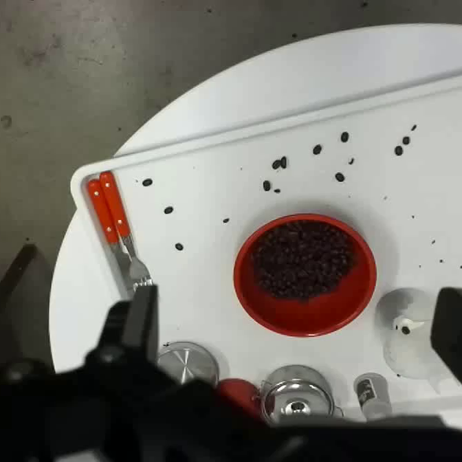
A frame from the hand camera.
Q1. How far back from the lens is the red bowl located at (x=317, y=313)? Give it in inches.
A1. around 25.5 inches

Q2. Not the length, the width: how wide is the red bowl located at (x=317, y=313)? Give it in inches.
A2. around 6.6 inches

